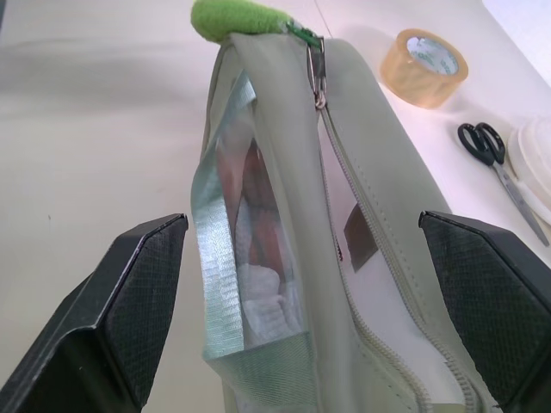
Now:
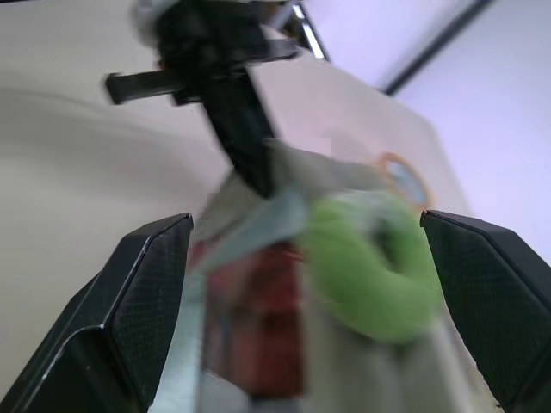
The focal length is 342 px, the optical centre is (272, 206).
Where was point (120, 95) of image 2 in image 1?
moved
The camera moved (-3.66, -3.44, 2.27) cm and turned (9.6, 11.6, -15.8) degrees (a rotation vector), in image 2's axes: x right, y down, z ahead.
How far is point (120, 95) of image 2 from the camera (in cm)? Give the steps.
Same point in image 1: it moved, so can't triangulate
Estimated depth ≈ 17.8 cm
